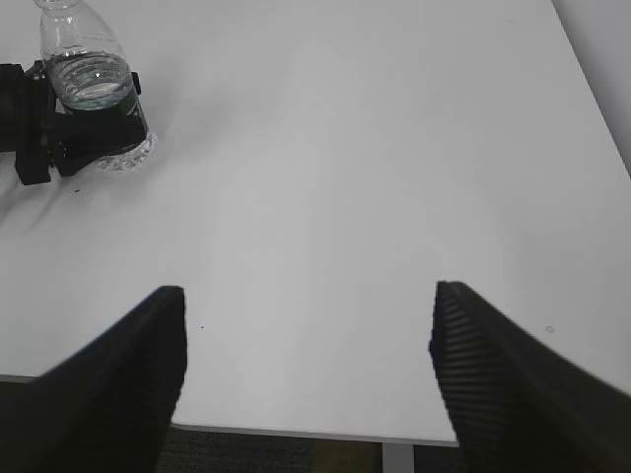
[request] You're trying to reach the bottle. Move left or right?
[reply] Left for the bottle.
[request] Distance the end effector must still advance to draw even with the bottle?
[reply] Still 28.3cm.
